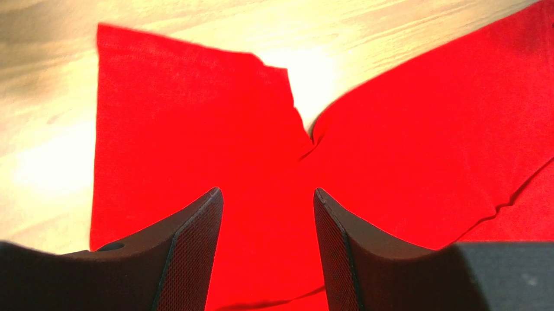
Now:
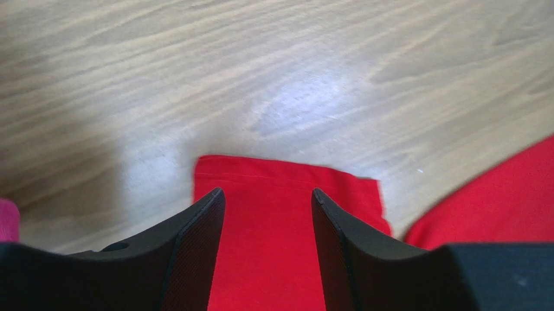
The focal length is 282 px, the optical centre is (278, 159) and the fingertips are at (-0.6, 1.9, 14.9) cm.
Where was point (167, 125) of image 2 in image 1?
out of view
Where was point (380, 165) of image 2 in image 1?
[310, 41]
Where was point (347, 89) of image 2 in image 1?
out of view
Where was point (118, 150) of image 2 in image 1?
out of view
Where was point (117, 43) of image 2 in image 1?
out of view
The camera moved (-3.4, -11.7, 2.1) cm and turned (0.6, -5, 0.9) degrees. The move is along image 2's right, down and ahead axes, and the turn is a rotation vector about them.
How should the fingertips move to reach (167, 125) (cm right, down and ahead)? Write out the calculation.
In image 1: out of view, so can't triangulate
Depth ≈ 20.4 cm
Right of the camera = (x - centre x) * depth / focal length = (167 - 278) * 20.4 / 282 = -8.0 cm
Down from the camera = (y - centre y) * depth / focal length = (125 - 159) * 20.4 / 282 = -2.5 cm
From the fingertips = (right, down, depth) - fingertips = (-8.0, -2.5, 20.4) - (-0.6, 1.9, 14.9) = (-7.4, -4.4, 5.5) cm
Would the fingertips close on that exact spot? no
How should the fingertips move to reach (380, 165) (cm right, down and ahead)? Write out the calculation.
In image 1: (310, 41)
Lens distortion: small
With the camera's turn undone = (310, 41) rotated by (-0.6, 5, -0.9) degrees = (333, 42)
Parallax in y = 42 - 165 = -123 px
Pixels from centre = 42 - 159 = -117 px
Depth = (focal length * move down - pixels from centre * move ahead) / parallax = (282 * (-11.7) - (-117) * 2.1) / (-123) = (-3299.4 - (-245.7)) / (-123) = -3053.7 / (-123) = 24.8 cm
Right of the camera = (x - centre x) * depth / focal length = (380 - 278) * 24.8 / 282 = 9.0 cm
Down from the camera = (y - centre y) * depth / focal length = (165 - 159) * 24.8 / 282 = 0.5 cm
From the fingertips = (right, down, depth) - fingertips = (9.0, 0.5, 24.8) - (-0.6, 1.9, 14.9) = (9.6, -1.4, 9.9) cm
Would the fingertips close on that exact spot? no
